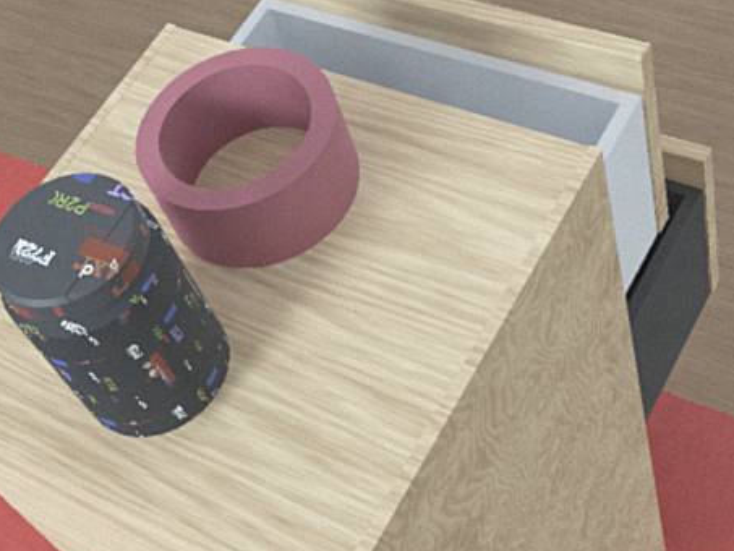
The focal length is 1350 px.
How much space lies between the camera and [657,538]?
3.276 feet

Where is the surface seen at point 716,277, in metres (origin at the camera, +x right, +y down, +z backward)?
(0.246, 0.002, -0.952)

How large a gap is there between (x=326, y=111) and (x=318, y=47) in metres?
0.192

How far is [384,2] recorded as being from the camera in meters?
0.752

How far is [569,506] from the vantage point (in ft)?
2.555

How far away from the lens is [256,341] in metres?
0.627

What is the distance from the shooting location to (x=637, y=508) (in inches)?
36.17

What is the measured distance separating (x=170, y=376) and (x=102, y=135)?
0.651ft

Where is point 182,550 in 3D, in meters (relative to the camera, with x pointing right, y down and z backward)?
(-0.081, 0.121, -0.600)

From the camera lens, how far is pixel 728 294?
7.145ft

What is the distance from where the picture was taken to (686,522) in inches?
41.22

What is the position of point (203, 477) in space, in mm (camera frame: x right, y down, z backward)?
(-71, 88, -594)

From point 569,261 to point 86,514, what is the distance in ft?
0.863

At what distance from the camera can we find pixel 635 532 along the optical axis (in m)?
0.936

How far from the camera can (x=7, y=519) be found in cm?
119.4
